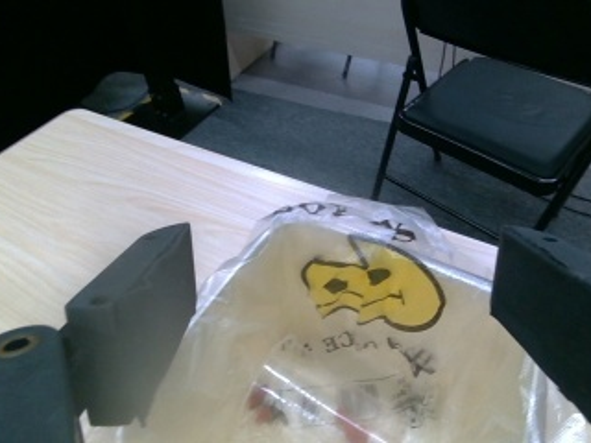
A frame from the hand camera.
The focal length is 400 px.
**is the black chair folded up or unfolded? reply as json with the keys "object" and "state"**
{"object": "black chair", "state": "unfolded"}

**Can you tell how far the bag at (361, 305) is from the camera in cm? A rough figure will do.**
25 centimetres from the camera.

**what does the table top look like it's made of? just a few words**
light wood or wood-look laminate

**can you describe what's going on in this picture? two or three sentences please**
two dark gripper fingers reach in from the left and right over a light wood-grain table. between them is a clear plastic bag or wrapping with a yellow cartoon-like shape and some dark writing on it. behind the table there's a black chair on a grey floor.

